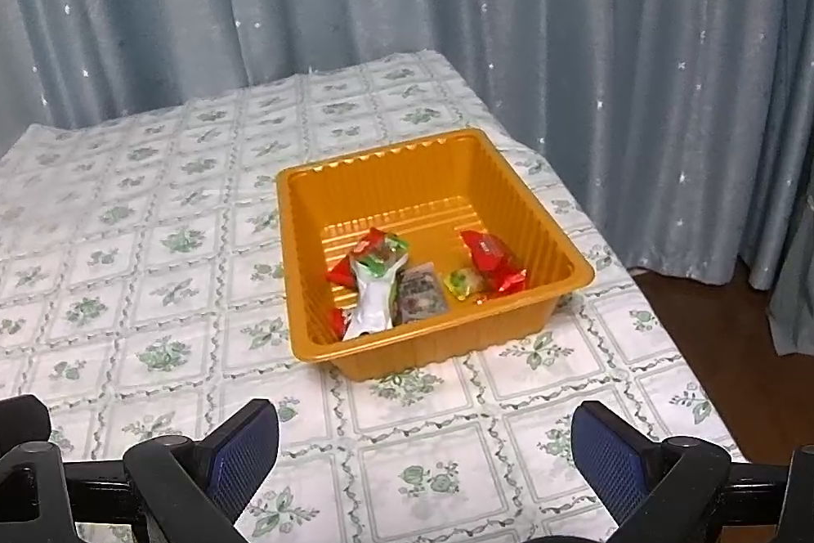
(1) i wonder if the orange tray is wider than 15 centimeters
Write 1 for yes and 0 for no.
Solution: 1
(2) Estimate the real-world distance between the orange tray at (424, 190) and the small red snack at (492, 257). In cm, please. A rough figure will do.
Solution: 18
